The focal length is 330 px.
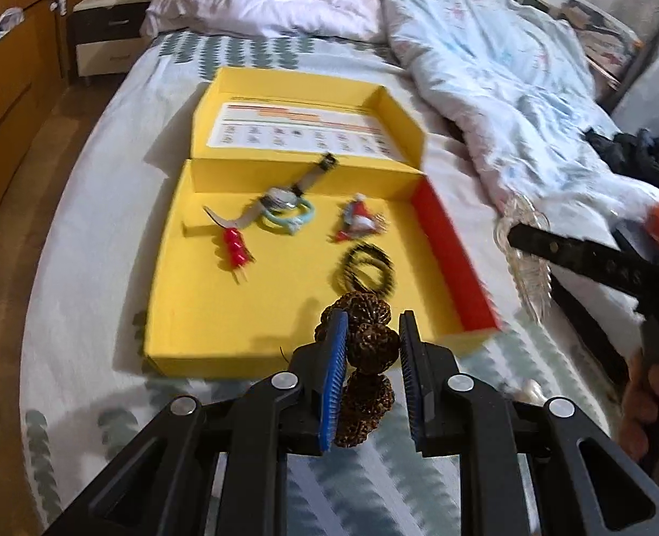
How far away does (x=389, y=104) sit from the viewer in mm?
543

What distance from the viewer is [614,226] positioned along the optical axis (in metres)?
0.404

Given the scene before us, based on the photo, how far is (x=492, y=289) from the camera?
41.6 centimetres

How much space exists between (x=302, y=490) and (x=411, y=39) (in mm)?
1002

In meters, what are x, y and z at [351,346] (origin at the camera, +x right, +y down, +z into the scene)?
(0.007, 0.028, 0.116)

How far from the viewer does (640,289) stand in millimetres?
105

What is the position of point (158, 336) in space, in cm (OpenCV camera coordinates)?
(-15.0, 6.2, 26.1)

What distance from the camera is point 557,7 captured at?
3.908ft

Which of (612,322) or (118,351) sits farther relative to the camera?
(612,322)

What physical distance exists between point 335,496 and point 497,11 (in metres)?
1.553

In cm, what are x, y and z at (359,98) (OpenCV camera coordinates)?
(5.3, -33.0, 59.2)

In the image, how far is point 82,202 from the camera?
0.357 meters

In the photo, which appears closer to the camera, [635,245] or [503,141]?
[635,245]

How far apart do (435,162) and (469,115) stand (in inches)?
5.27

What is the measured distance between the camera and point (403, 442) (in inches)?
11.42

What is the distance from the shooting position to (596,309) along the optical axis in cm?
36.9

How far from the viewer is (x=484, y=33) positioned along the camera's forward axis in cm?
91.4

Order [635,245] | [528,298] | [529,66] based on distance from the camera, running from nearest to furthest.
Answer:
1. [528,298]
2. [635,245]
3. [529,66]

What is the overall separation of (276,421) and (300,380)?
0.017 m

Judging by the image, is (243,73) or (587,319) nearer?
(587,319)

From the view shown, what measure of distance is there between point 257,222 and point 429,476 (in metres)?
0.343

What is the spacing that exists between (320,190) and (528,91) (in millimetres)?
857

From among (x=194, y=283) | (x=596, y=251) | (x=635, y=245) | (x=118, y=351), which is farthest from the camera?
(x=635, y=245)
